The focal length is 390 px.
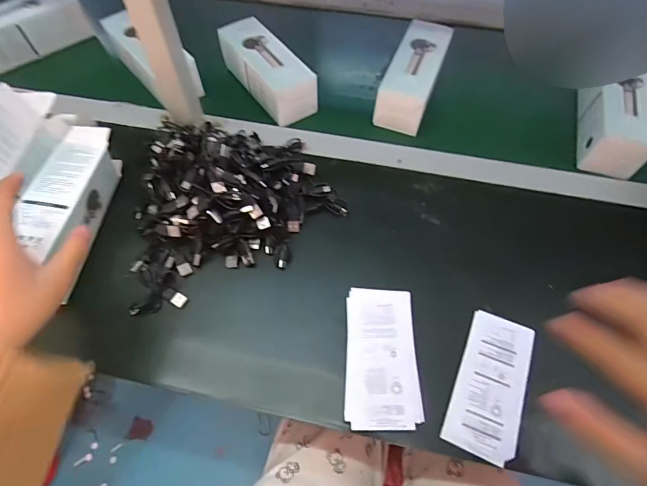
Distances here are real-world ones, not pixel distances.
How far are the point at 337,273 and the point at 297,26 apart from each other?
19.59 inches

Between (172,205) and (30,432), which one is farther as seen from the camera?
(172,205)

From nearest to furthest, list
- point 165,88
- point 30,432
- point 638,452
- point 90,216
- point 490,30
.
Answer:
1. point 638,452
2. point 30,432
3. point 90,216
4. point 165,88
5. point 490,30

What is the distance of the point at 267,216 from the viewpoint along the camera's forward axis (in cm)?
42.2

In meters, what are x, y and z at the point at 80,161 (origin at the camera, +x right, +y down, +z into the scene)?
(-0.260, -0.087, 0.422)

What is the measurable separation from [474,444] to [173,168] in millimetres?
399

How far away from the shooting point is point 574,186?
470mm

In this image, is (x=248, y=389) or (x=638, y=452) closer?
(x=638, y=452)

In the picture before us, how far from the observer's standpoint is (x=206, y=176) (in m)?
0.400

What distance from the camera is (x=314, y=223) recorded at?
45.1 cm

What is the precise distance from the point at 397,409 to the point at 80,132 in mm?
447

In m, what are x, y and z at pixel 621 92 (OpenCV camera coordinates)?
(0.354, -0.178, 0.467)

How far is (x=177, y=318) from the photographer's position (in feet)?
1.303

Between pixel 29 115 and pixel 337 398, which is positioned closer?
pixel 337 398

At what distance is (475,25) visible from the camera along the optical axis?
0.643 m

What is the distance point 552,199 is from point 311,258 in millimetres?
286

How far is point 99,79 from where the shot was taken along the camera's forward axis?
0.798 m

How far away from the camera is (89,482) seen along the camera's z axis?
95.2 centimetres

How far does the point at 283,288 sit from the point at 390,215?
5.86 inches

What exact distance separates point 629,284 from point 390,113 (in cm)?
33.9

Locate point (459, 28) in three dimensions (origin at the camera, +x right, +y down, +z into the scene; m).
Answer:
(0.227, -0.358, 0.655)

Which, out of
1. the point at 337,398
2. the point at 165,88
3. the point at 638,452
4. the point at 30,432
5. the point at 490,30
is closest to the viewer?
the point at 638,452

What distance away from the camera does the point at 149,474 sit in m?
0.970
